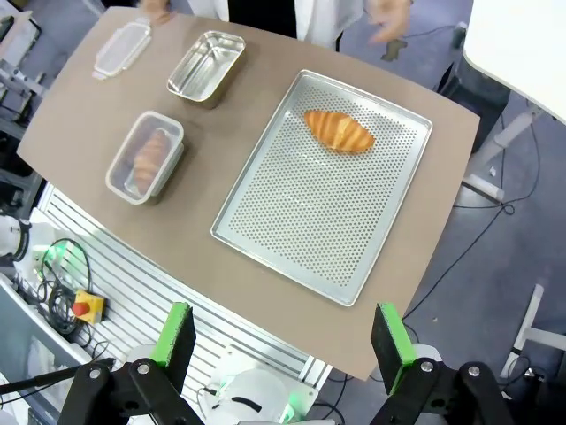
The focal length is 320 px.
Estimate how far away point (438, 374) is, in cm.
8.9
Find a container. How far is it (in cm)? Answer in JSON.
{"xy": [203, 74], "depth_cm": 69.8}
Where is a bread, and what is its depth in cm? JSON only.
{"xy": [150, 157], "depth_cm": 64.6}
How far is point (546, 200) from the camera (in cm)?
134.9
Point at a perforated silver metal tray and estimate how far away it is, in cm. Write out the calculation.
Position in the image: (309, 210)
Opposite edges: (255, 147), (395, 217)
Size in the image = sqrt((395 - 255)**2 + (217 - 147)**2) = 157 px
True size ~ 30.8 cm
Distance = focal length * true size / size in the image = 320 * 30.8 / 157 = 62.8 cm
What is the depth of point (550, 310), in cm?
124.8
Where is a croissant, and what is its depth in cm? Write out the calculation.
Position in the image: (334, 128)
Opposite edges: (310, 129), (370, 134)
Size in the image = sqrt((370 - 310)**2 + (134 - 129)**2) = 60 px
True size ~ 11.7 cm
Distance = focal length * true size / size in the image = 320 * 11.7 / 60 = 62.4 cm
